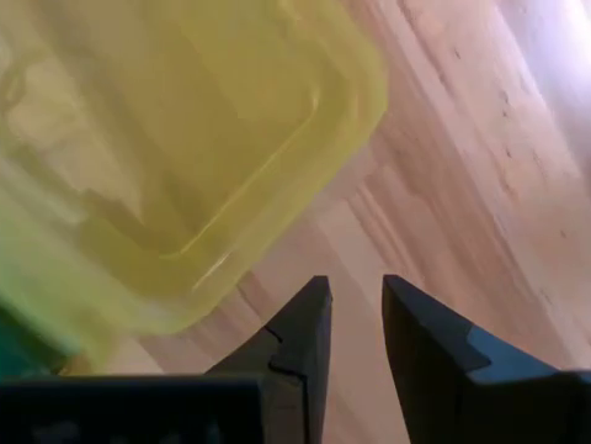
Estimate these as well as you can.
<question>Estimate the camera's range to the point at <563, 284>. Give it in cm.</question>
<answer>Roughly 21.0 cm</answer>
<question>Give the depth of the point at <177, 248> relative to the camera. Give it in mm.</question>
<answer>Roughly 167 mm</answer>
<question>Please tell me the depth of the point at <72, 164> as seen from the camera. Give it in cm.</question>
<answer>Roughly 15.7 cm</answer>
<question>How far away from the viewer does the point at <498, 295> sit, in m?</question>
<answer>Roughly 0.202 m</answer>
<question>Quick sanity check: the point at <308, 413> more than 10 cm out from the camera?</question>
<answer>No</answer>
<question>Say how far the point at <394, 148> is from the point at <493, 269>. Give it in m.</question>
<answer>Roughly 0.083 m</answer>
